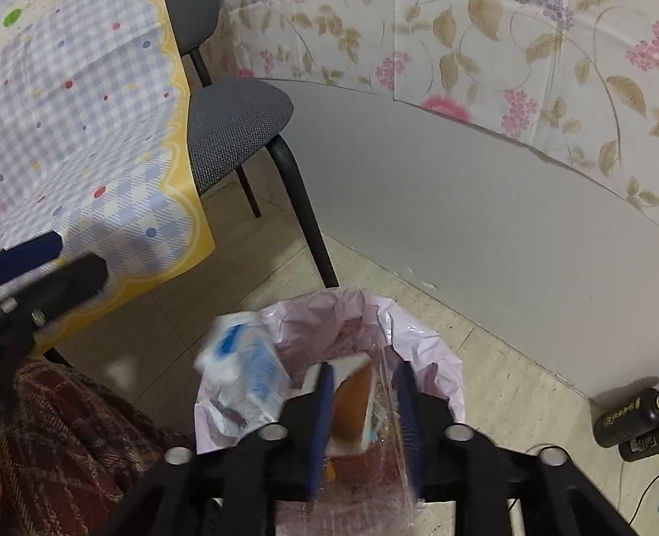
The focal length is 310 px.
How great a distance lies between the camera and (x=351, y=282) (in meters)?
0.71

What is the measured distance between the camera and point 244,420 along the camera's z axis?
0.32 m

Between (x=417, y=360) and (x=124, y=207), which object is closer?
(x=124, y=207)

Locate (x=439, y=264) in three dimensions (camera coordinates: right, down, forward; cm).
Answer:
(20.9, -0.8, 57.6)

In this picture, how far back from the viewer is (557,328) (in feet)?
1.41

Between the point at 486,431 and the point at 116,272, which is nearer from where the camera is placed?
the point at 116,272

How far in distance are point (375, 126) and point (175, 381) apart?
64.8 centimetres

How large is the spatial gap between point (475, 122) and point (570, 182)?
5.69 inches

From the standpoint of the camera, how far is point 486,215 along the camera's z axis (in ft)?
1.41

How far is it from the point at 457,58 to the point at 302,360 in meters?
0.43

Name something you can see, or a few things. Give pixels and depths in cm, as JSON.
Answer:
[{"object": "milk carton", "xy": [247, 364], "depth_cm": 33.7}]

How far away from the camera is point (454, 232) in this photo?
0.50 metres

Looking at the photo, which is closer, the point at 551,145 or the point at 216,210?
the point at 551,145

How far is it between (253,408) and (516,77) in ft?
1.62

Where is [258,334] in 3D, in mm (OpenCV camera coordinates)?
(-81, 73, 345)

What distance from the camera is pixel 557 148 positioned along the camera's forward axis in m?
0.28

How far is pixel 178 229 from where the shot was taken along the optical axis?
0.826 feet

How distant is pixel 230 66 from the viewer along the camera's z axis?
25.31 inches
